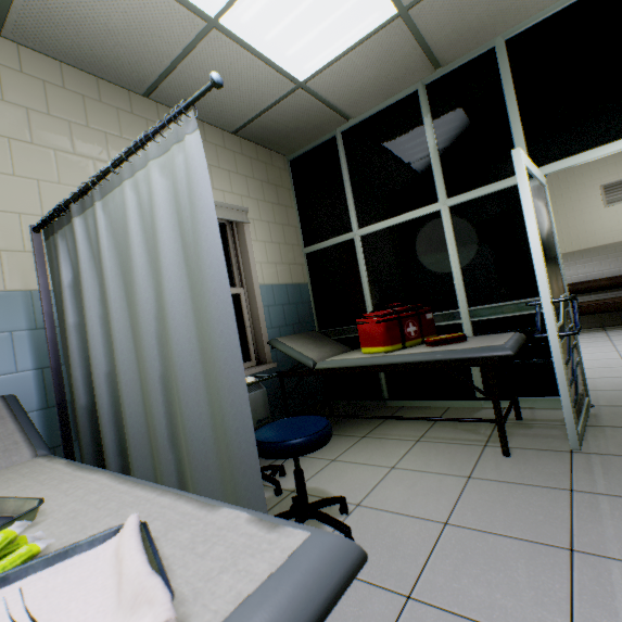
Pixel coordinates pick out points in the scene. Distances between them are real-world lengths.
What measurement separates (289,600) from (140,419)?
123 cm

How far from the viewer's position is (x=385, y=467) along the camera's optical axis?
2.46 metres

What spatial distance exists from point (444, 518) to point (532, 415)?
1697 millimetres

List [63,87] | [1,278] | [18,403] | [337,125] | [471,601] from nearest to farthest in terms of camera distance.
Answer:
[471,601]
[18,403]
[1,278]
[63,87]
[337,125]

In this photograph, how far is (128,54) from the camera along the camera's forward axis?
8.39 feet

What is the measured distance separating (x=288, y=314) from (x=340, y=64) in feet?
8.22

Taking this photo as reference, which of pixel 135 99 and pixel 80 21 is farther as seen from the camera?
pixel 135 99

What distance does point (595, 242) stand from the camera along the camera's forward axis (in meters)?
6.96

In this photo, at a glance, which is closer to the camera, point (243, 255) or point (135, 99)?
point (135, 99)

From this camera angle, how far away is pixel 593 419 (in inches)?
106

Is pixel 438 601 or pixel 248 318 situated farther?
pixel 248 318

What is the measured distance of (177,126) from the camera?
1206mm

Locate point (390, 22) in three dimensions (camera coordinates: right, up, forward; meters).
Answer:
(0.62, 2.26, 2.73)

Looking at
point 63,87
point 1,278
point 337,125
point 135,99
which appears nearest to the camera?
point 1,278

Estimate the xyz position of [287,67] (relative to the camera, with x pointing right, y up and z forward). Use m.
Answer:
(-0.21, 2.10, 2.99)

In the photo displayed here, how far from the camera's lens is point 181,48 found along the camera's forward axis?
259cm

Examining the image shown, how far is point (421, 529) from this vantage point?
67.8 inches

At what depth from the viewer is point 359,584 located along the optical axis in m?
1.44

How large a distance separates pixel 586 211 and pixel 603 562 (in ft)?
25.3

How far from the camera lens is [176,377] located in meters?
1.28

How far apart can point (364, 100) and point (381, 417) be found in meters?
3.19

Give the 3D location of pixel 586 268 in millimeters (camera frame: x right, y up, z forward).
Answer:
(5523, 850, 7076)

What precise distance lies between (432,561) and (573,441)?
1378 millimetres
